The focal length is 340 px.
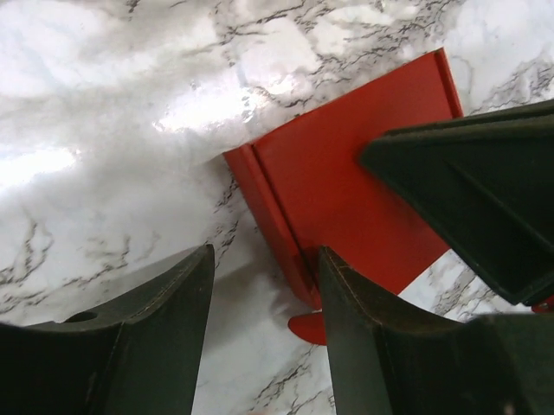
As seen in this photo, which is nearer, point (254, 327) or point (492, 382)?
point (492, 382)

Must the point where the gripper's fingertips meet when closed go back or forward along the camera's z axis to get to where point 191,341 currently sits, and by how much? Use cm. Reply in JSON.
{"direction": "back", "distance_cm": 4.1}

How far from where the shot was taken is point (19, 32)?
116 mm

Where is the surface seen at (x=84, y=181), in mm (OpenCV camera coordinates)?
(-75, -12, 129)

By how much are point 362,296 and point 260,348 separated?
0.320 ft

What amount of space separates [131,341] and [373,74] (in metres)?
0.181

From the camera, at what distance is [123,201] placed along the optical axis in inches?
5.34

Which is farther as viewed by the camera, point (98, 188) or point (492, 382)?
point (98, 188)

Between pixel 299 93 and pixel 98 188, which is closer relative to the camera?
pixel 98 188

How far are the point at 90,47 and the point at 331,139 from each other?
0.103 metres

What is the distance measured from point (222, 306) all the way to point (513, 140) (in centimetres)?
13.3

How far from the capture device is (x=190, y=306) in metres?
0.107

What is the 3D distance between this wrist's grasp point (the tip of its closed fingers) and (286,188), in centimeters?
3.1

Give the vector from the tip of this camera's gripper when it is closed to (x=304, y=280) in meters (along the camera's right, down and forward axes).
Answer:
(0.018, 0.012, 0.003)

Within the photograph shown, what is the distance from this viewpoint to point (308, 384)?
185 mm

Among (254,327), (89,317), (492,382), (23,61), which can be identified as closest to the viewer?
(492,382)

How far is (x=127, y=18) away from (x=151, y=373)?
0.129 meters

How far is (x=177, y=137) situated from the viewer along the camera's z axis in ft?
0.471

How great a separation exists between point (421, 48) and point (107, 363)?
0.228 m

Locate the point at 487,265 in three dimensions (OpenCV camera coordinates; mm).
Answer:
(76, 20, 123)

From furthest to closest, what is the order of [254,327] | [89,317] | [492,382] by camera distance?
[254,327] → [89,317] → [492,382]

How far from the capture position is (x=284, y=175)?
5.67 inches

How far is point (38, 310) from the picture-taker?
12.5cm

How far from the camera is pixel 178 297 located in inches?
3.74

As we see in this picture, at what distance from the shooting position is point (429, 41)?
210 millimetres

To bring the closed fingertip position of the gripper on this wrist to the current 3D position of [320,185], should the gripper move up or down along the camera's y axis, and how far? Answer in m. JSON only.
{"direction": "up", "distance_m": 0.030}

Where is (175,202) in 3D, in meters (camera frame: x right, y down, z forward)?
(-0.045, -0.004, 0.145)
